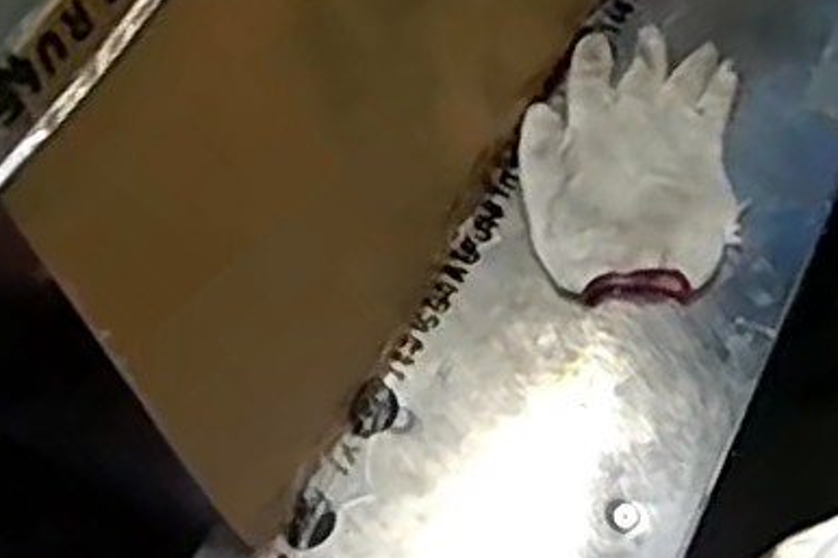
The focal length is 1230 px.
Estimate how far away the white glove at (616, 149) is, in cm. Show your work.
Opposite edges: (645, 25), (645, 298)
True size ≈ 17.2 cm
Size in the image = 298 - 25 = 273 px
Depth = focal length · true size / size in the image = 1230 · 17.2 / 273 = 77.5 cm
